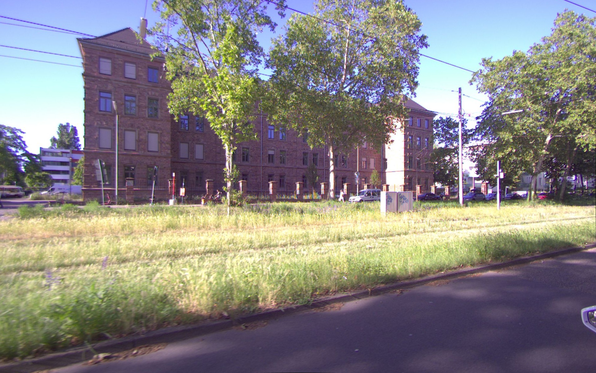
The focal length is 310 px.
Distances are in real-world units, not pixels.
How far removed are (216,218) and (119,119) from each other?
1100 inches

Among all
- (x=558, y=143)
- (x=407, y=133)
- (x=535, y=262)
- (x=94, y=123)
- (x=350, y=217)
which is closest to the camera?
(x=535, y=262)

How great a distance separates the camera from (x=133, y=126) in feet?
112

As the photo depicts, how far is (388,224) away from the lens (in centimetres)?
1077

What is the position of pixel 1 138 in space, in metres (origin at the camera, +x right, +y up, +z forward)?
(-67.90, 10.98, 69.36)

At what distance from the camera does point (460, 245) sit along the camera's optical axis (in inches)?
246

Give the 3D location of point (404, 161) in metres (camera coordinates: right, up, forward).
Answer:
(19.49, 4.93, 56.87)

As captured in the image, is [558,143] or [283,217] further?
[558,143]

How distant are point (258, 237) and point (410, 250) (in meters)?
3.76

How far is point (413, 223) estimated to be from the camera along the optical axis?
1108 cm

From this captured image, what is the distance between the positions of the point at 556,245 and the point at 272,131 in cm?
4443

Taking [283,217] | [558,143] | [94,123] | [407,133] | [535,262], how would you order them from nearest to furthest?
[535,262] < [283,217] < [94,123] < [558,143] < [407,133]

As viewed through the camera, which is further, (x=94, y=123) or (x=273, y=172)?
(x=273, y=172)

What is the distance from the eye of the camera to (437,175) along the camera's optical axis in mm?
78450

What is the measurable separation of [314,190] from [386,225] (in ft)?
113

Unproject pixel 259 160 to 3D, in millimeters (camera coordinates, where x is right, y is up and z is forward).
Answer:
(-6318, 4214, 47977)

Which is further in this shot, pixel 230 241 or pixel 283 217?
pixel 283 217

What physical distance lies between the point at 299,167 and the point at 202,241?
44630mm

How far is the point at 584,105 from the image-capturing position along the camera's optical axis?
31.8 meters

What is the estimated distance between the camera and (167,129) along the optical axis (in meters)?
36.0

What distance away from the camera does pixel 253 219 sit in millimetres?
12608

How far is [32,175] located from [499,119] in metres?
96.4

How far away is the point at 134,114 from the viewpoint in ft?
112
